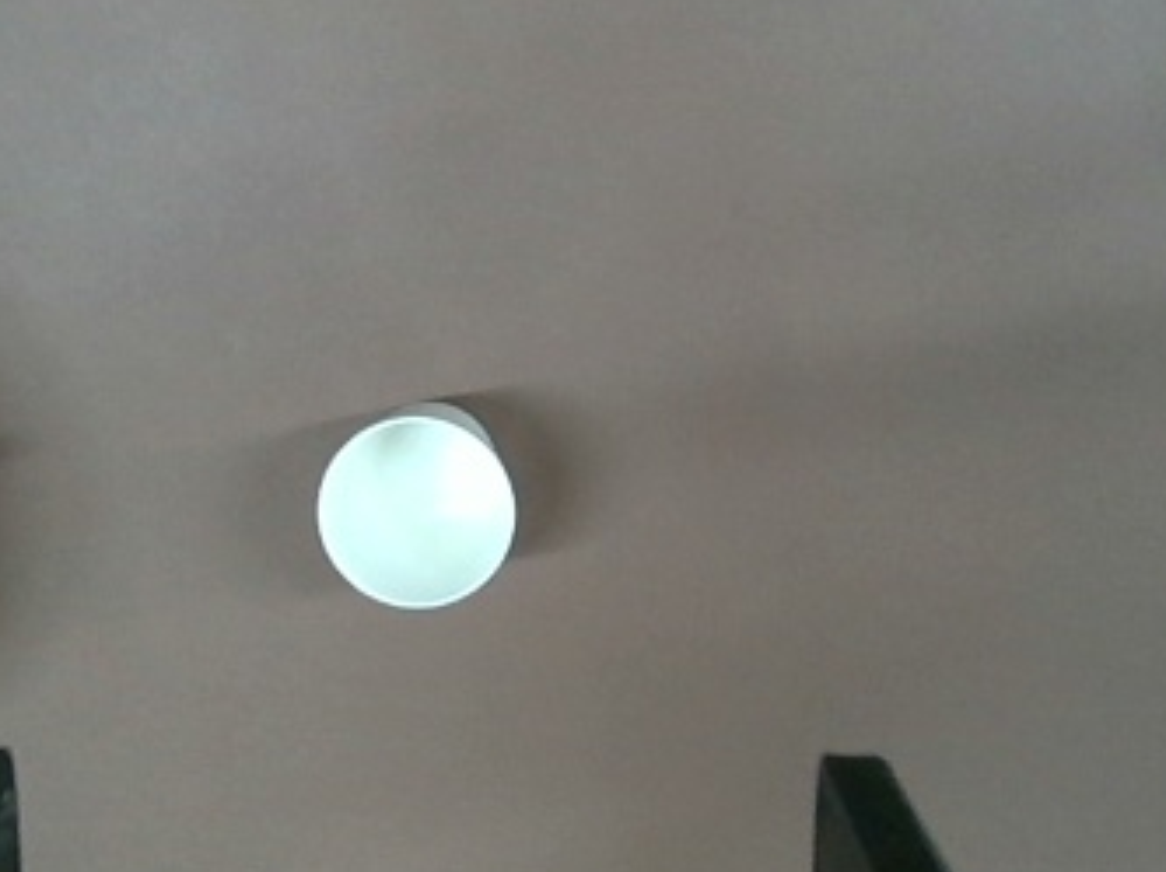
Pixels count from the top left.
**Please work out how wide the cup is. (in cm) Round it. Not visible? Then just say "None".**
about 8 cm

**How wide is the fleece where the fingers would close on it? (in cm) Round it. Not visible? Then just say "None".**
None

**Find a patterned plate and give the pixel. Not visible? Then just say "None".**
None

